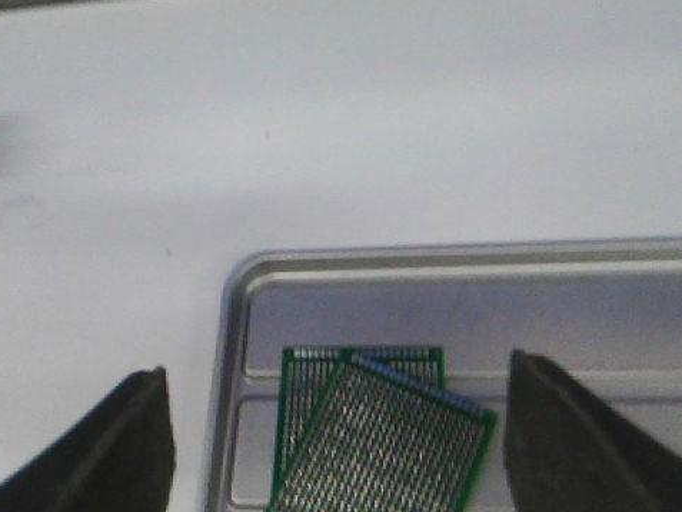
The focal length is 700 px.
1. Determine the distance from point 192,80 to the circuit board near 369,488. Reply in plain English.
20.8 cm
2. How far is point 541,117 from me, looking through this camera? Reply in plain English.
30.2 cm, roughly.
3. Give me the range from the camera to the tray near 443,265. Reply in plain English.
It's roughly 27.5 cm from the lens.
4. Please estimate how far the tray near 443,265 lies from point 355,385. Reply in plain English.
Roughly 5.8 cm in a straight line.
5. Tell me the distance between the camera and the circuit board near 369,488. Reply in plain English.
Somewhere near 24.3 cm.
